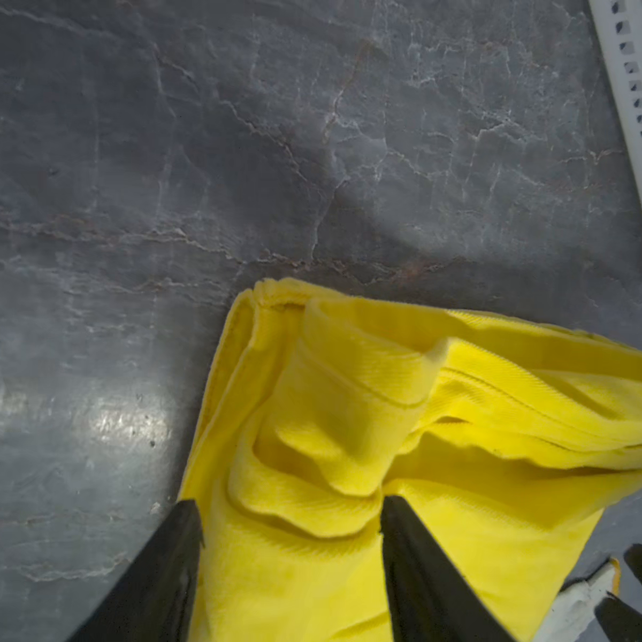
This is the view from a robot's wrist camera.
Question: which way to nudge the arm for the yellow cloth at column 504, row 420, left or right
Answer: right

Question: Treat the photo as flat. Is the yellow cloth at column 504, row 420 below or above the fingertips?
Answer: above

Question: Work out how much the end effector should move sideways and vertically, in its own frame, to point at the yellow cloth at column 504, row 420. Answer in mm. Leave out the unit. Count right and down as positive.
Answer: (109, 33)

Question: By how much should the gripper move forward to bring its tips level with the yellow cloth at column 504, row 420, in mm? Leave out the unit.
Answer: 73

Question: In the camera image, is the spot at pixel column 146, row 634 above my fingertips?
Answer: no

